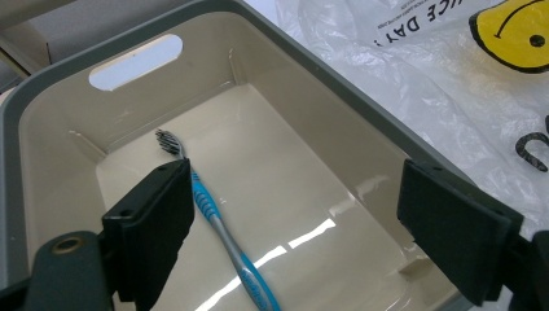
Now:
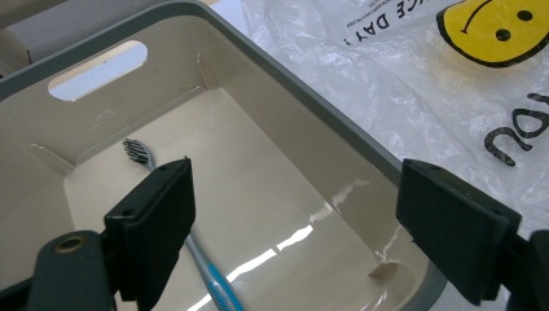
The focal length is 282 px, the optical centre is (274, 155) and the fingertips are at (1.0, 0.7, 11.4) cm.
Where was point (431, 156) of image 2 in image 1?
[462, 158]
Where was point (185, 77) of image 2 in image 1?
[216, 72]
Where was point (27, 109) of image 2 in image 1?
[68, 97]
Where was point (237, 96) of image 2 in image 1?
[266, 92]
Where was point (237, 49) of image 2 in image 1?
[273, 44]
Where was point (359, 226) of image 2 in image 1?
[387, 220]
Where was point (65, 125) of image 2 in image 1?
[101, 113]
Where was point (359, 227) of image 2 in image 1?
[386, 222]
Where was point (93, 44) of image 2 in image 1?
[134, 36]
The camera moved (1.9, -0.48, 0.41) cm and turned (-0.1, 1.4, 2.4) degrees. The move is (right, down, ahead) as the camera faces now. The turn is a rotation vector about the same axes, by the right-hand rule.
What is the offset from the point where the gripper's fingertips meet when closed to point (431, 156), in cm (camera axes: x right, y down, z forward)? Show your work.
Same point in image 1: (462, 158)
Lens distortion: small
Without the rotation = (462, 158) rotated by (0.1, -1.4, -2.4) degrees = (452, 150)
Disparity in x = 452 − 431 = 21 px
Pixels from centre = 452 − 274 = 178 px
Depth = (focal length × move right − pixels from centre × move ahead) / disparity = (282 × 1.9 − 178 × 0.41) / 21 = (535.8 − 72.98) / 21 = 462.82 / 21 = 22.0 cm
Right of the camera ≈ 12.4 cm
Down from the camera ≈ 0.1 cm
From the fingertips = (right, down, depth) − fingertips = (12.4, 0.1, 22.0) − (1.0, 0.7, 11.4) = (11.4, -0.6, 10.6) cm
Between the fingers? no
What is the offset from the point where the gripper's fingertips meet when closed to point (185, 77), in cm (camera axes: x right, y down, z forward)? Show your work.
Same point in image 1: (216, 72)
Lens distortion: small
Without the rotation = (216, 72) rotated by (0.1, -1.4, -2.4) degrees = (205, 74)
Disparity in x = 205 − 185 = 20 px
Pixels from centre = 205 − 274 = -69 px
Depth = (focal length × move right − pixels from centre × move ahead) / disparity = (282 × 1.9 − (-69) × 0.41) / 20 = (535.8 − (-28.29)) / 20 = 564.09 / 20 = 28.2 cm
Right of the camera = (x − centre x) × depth / focal length = (185 − 274) × 28.2 / 282 = -8.9 cm
Down from the camera = (y − centre y) × depth / focal length = (77 − 155) × 28.2 / 282 = -7.8 cm
From the fingertips = (right, down, depth) − fingertips = (-8.9, -7.8, 28.2) − (1.0, 0.7, 11.4) = (-9.9, -8.5, 16.8) cm
Between the fingers? no
